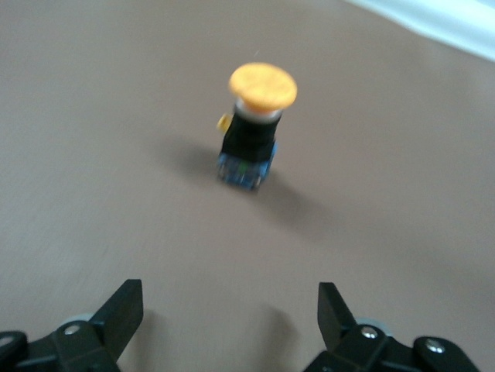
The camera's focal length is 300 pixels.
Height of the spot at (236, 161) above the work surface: 23 mm.
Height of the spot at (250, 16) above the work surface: 0 mm.
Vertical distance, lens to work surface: 166 mm.
